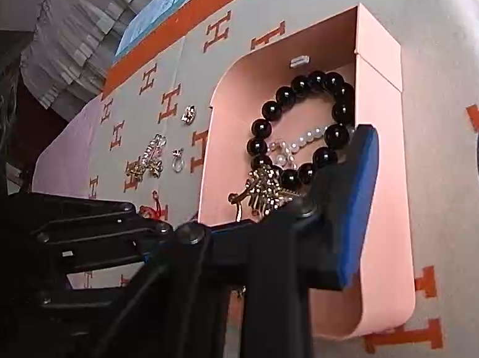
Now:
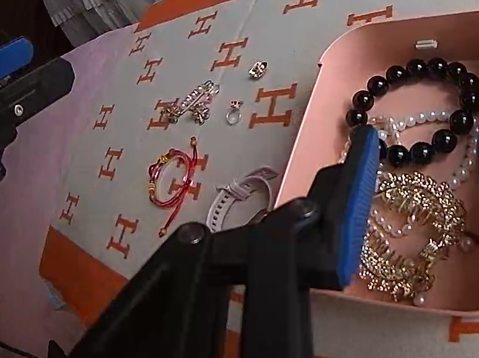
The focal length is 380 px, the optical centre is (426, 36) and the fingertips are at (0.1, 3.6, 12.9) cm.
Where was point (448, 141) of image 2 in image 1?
[326, 159]
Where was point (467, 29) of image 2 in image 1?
[328, 37]
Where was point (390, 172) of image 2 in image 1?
[289, 196]
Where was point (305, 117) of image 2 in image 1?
[206, 162]
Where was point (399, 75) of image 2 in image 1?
[286, 96]
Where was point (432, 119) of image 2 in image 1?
[318, 136]
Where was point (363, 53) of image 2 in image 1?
[252, 83]
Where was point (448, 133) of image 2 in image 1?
[326, 151]
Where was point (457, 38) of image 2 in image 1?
[324, 48]
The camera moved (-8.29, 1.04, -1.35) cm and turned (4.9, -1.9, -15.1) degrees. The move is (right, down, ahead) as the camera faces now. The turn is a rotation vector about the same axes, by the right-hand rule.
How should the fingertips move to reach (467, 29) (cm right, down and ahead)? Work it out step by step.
In image 1: (328, 37)
Lens distortion: small
Without the rotation = (328, 37) rotated by (-4.9, 1.9, 15.1) degrees = (340, 45)
Disparity in x = 340 - 467 = -127 px
Pixels from centre = 340 - 426 = -86 px
Depth = (focal length * move right - pixels from centre * move ahead) / disparity = (380 * (-8.29) - (-86) * (-1.35)) / (-127) = (-3150.2 - 116.1) / (-127) = -3266.3 / (-127) = 25.7 cm
Right of the camera = (x - centre x) * depth / focal length = (467 - 426) * 25.7 / 380 = 2.8 cm
Down from the camera = (y - centre y) * depth / focal length = (29 - 36) * 25.7 / 380 = -0.5 cm
Offset = (right, down, depth) - fingertips = (2.8, -0.5, 25.7) - (0.1, 3.6, 12.9) = (2.7, -4.1, 12.8) cm
If I closed now, would that point be between the fingertips? no
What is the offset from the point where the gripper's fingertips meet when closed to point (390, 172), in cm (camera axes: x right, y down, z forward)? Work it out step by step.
In image 1: (289, 196)
Lens distortion: too large to triangulate
Depth ~ 22.6 cm
Right of the camera ~ -2.3 cm
Down from the camera ~ 8.5 cm
Offset = (right, down, depth) - fingertips = (-2.3, 8.5, 22.6) - (0.1, 3.6, 12.9) = (-2.4, 4.9, 9.7) cm
If I closed now, would that point be between the fingertips? no
